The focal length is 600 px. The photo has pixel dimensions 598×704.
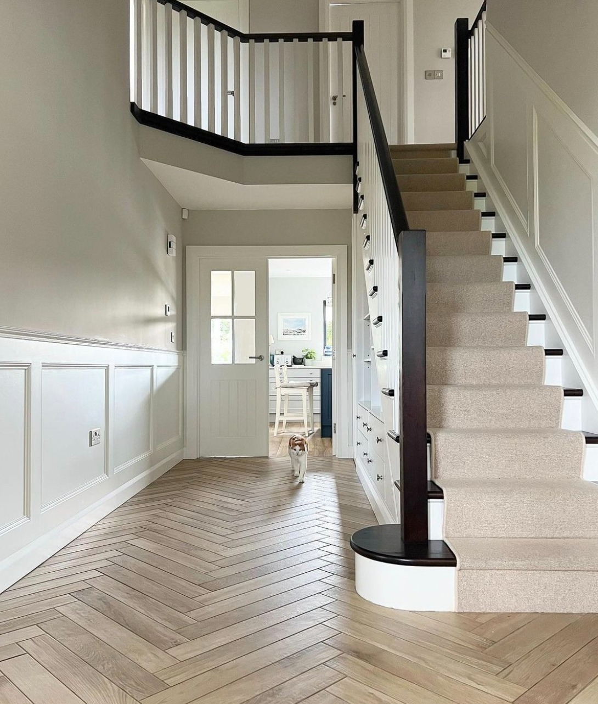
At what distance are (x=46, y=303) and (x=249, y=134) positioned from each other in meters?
2.57

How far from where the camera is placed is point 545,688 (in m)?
1.48

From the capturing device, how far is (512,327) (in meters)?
2.98

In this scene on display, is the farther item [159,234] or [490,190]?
[159,234]

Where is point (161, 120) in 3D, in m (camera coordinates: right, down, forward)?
(-0.94, -1.57, 4.05)

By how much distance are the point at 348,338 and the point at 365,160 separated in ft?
6.51

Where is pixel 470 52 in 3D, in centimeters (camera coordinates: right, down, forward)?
(130, -226, 451)

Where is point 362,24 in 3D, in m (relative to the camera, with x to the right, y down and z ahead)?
(0.46, -2.39, 4.37)

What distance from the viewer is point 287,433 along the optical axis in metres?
7.44

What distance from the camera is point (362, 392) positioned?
4.71 meters

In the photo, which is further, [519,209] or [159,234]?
[159,234]

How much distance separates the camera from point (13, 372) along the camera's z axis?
7.57 feet

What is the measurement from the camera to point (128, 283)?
3791mm

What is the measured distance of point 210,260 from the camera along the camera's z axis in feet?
18.1

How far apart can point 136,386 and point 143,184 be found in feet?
4.63

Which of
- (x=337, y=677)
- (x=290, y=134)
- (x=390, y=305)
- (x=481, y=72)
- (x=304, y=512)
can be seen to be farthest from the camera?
(x=290, y=134)

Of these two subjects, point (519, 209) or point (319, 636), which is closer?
point (319, 636)

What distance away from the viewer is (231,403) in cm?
549

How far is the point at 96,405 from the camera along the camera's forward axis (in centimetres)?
323

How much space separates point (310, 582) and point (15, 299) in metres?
1.57

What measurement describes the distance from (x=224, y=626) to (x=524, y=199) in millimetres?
2677

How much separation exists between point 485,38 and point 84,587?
404cm

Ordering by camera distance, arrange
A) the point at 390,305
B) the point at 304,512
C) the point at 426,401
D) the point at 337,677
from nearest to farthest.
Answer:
the point at 337,677
the point at 426,401
the point at 390,305
the point at 304,512
